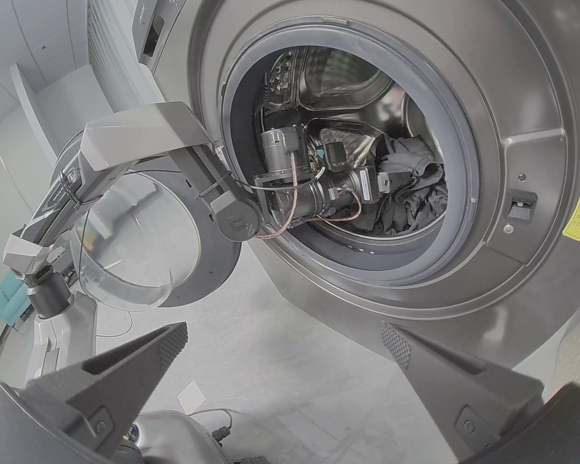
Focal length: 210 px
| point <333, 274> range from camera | 351 millimeters |
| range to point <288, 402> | 437 millimeters |
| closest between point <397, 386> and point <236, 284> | point <397, 386> |
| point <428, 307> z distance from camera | 233 millimeters |
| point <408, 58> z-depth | 92 millimeters |
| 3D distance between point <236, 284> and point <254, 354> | 331 millimeters |
